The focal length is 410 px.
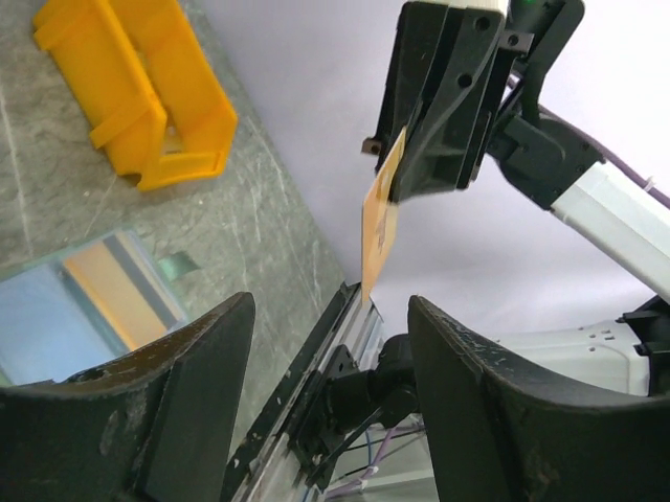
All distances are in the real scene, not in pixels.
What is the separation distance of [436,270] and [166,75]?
511mm

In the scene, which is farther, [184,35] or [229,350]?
[184,35]

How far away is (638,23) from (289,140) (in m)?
0.51

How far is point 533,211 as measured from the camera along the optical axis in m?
0.65

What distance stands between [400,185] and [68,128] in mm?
295

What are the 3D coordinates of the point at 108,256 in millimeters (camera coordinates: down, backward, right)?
(2, -305, -169)

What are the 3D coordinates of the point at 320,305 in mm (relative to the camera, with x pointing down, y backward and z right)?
(77, -604, -19)

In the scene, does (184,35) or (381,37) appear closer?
(184,35)

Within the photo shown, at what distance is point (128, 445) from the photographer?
6.6cm

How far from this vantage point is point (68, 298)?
10.75 inches

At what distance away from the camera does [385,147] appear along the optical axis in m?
0.26

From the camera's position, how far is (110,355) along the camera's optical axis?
0.933 ft

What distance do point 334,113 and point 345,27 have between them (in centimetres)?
12.8

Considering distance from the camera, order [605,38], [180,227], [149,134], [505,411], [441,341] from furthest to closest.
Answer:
[605,38] > [180,227] > [149,134] > [441,341] > [505,411]

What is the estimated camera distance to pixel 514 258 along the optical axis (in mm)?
680

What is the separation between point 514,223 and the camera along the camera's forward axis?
0.66m

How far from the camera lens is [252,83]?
27.49 inches
